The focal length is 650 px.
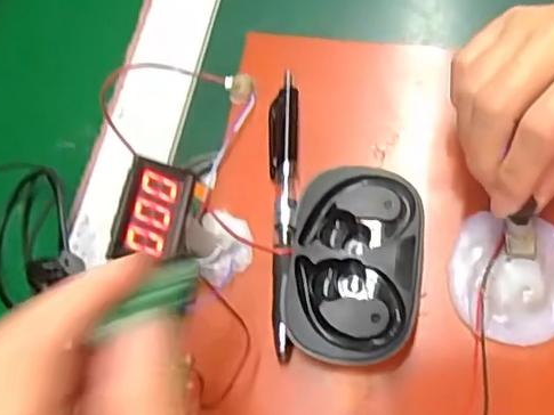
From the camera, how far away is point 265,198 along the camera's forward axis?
335 millimetres

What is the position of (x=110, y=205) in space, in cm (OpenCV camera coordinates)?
(-8.6, -0.2, 35.8)

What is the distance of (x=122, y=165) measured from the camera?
14.15 inches

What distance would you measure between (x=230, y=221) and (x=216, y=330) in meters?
0.053

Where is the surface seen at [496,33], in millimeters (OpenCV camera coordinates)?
(100, -79, 281)

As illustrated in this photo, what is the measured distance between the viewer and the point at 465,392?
287 mm

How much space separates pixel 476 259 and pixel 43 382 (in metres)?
0.192

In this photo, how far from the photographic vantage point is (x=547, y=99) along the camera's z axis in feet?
0.792

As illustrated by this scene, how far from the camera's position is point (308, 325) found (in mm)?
282

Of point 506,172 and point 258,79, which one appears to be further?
point 258,79

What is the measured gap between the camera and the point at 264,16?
0.387m

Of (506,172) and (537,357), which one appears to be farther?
(537,357)

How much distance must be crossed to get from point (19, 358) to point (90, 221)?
17.5cm

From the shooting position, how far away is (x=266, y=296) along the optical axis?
31.7 cm

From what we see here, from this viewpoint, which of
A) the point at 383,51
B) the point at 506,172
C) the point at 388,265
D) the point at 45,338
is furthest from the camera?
the point at 383,51

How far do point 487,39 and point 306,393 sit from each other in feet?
0.593

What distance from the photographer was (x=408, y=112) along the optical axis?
1.090 feet

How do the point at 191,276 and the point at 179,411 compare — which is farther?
the point at 191,276

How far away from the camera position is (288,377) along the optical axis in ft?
0.990

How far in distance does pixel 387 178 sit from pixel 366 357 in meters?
0.082

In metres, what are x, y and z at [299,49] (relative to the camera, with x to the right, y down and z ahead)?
(0.013, -0.088, 0.359)

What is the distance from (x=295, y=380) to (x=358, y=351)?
1.54 inches

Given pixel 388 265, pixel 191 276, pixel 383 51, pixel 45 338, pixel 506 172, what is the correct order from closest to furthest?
pixel 45 338 → pixel 191 276 → pixel 506 172 → pixel 388 265 → pixel 383 51
